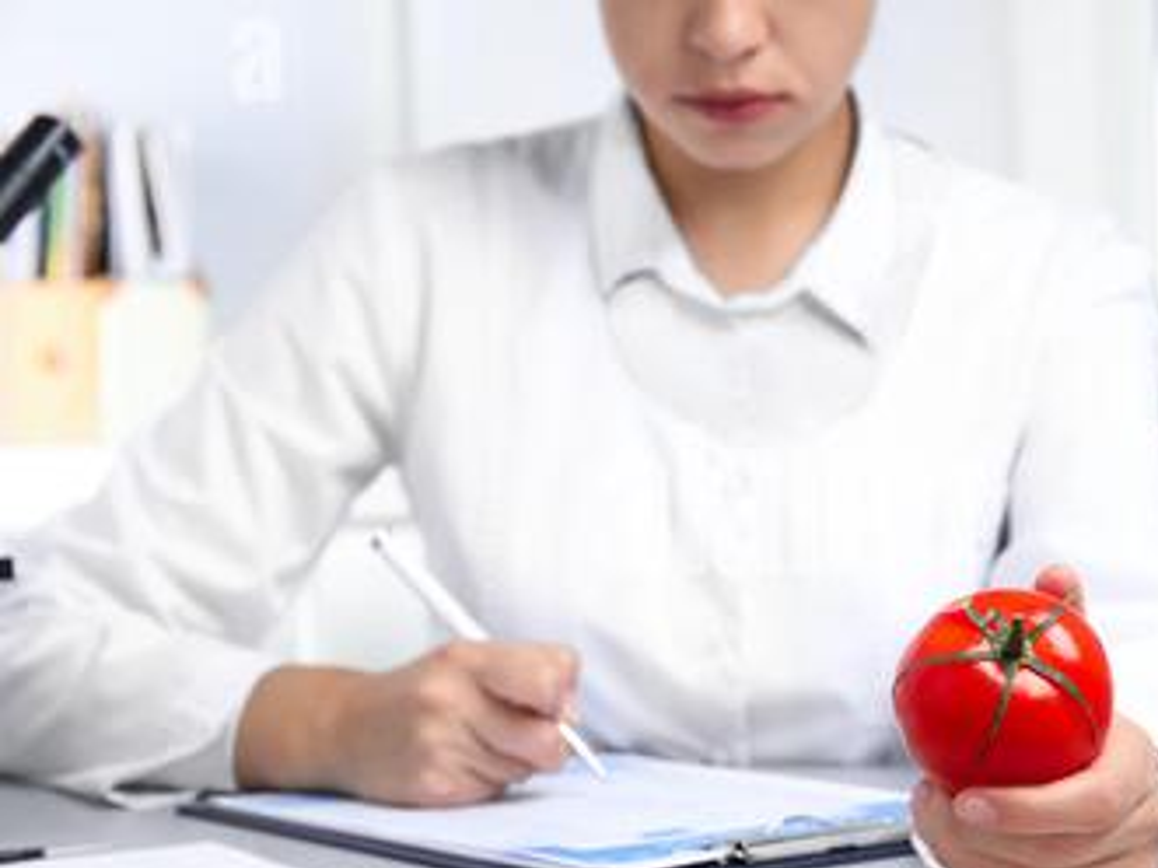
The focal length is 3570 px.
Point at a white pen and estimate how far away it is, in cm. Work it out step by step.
Position in the image: (463, 628)
Edge pixels: (376, 533), (606, 775)
Apparent span = √((606 - 376)² + (775 - 533)²) = 334 px
Actual span ≈ 13.6 cm
Depth = focal length · actual span / apparent span = 3570 · 13.6 / 334 = 145.4 cm
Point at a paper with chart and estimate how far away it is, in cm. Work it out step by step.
Position in the image: (606, 820)
Edge pixels: (222, 806), (900, 813)
Apparent span = √((900 - 222)² + (813 - 806)²) = 678 px
Actual span ≈ 25.1 cm
Depth = focal length · actual span / apparent span = 3570 · 25.1 / 678 = 132.2 cm
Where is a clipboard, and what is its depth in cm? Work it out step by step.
Position in the image: (690, 862)
Edge pixels: (187, 813), (907, 827)
Apparent span = √((907 - 187)² + (827 - 813)²) = 720 px
Actual span ≈ 25.8 cm
Depth = focal length · actual span / apparent span = 3570 · 25.8 / 720 = 127.9 cm
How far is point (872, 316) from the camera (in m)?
1.667
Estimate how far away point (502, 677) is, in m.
1.391
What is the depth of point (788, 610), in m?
1.633
